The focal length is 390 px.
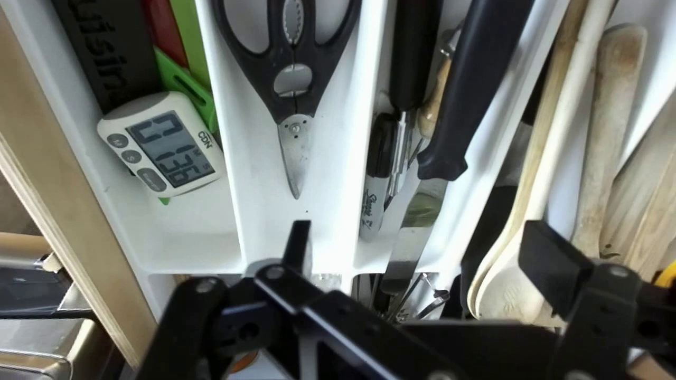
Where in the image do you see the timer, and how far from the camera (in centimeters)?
[161, 143], 26.7 centimeters

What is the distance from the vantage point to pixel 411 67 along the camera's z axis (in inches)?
9.65

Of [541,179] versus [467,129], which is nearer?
[467,129]

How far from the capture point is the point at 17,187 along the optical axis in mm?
216

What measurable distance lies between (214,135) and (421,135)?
0.153 m

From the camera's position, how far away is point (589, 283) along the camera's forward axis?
0.353ft

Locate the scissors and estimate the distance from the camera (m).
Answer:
(263,74), 0.233 m

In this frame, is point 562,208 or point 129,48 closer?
point 129,48

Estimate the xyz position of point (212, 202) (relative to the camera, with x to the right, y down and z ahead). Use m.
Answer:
(-0.110, 0.009, 0.333)

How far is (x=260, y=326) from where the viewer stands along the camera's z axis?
115mm

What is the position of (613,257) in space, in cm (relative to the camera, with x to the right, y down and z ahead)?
(24.1, 5.8, 34.3)

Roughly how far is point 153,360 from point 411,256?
272 millimetres

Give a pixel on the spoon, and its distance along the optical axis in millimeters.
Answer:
(551,158), 256 millimeters

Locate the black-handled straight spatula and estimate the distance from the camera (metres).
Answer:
(449, 148), 0.242 metres

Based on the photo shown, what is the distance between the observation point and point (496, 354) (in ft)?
0.282

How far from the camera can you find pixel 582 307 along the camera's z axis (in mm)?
92

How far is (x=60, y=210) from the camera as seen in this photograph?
244 millimetres

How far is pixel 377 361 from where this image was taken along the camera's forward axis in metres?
0.074

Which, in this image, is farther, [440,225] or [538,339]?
[440,225]

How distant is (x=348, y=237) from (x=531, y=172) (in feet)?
0.489

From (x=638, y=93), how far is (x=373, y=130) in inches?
7.04
